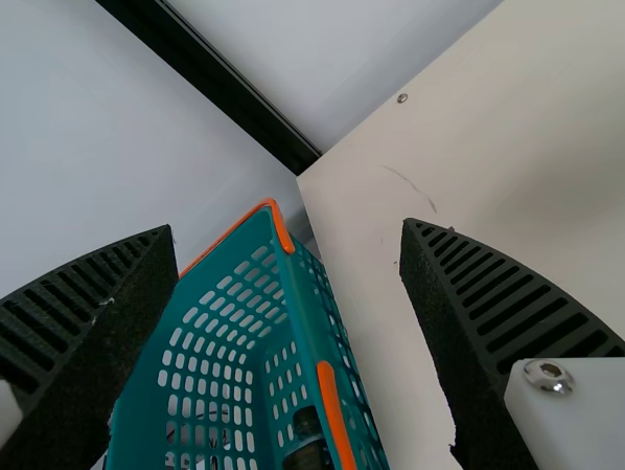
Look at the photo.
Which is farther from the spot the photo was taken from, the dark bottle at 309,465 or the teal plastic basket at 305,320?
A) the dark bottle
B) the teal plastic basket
A)
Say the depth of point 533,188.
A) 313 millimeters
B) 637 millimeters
A)
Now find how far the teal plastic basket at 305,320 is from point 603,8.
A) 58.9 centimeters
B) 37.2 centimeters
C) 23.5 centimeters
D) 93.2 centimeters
B)
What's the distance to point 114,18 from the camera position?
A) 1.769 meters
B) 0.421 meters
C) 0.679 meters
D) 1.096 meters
B)
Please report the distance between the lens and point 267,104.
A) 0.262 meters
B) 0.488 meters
B)
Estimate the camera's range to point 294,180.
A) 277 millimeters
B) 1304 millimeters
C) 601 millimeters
C)
